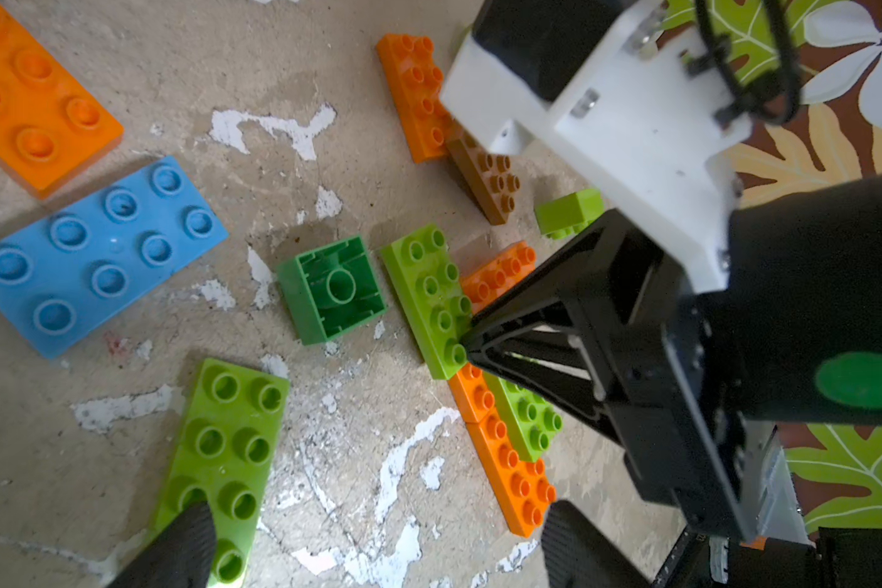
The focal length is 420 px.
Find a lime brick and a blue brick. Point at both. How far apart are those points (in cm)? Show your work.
Lime brick: pixel (228, 437), depth ≈ 14.0 cm
Blue brick: pixel (65, 272), depth ≈ 12.0 cm
Gap across the image ≈ 6.4 cm
Depth gap = 14.0 - 12.0 = 2.0 cm
Total distance = sqrt(gap across the image^2 + depth gap^2) = sqrt(6.4^2 + 2.0^2) = 6.7 cm
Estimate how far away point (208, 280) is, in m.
0.15
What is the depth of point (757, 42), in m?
0.51
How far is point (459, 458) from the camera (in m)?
0.21
